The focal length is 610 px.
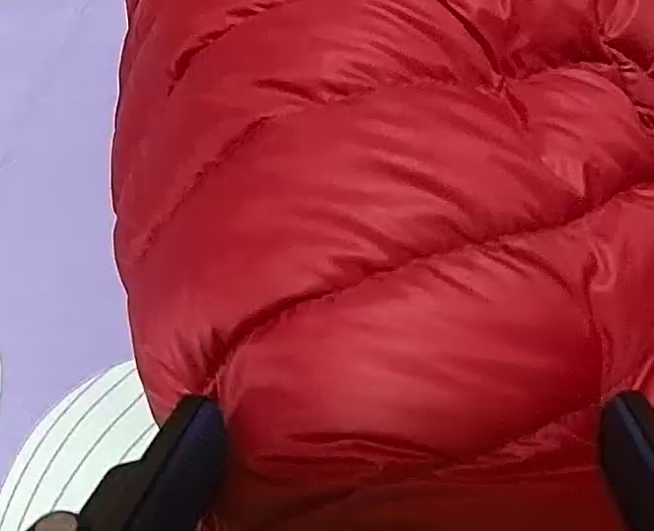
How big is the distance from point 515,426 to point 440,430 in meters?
0.014

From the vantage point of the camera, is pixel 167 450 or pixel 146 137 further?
pixel 146 137

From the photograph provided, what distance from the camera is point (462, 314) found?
0.093 metres

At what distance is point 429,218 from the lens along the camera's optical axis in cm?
9.7

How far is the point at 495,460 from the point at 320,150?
60 mm

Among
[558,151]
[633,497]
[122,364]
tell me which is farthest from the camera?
[122,364]

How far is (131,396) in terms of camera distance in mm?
173

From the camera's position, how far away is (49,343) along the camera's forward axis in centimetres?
18.4

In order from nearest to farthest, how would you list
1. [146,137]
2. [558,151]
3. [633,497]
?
1. [633,497]
2. [558,151]
3. [146,137]

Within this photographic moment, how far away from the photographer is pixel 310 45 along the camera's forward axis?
0.109 meters

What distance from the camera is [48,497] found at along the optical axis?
5.97 inches

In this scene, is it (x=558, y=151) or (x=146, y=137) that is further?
(x=146, y=137)

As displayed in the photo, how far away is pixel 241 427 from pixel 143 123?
0.248 ft

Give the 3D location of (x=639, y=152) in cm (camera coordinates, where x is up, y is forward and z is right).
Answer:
(2.2, 10.6, 6.0)

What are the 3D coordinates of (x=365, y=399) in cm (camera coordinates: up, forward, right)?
(-2.0, 9.1, 0.6)

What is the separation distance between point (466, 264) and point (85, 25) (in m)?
0.298

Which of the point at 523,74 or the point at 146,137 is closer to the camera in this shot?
the point at 523,74

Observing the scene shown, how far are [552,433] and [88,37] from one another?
0.306m

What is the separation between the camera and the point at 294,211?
0.102 metres

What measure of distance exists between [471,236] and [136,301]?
0.235 ft

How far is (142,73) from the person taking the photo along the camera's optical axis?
137mm

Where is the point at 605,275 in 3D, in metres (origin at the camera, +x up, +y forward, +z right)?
(-0.002, 0.099, 0.049)

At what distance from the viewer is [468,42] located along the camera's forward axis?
10.8 centimetres
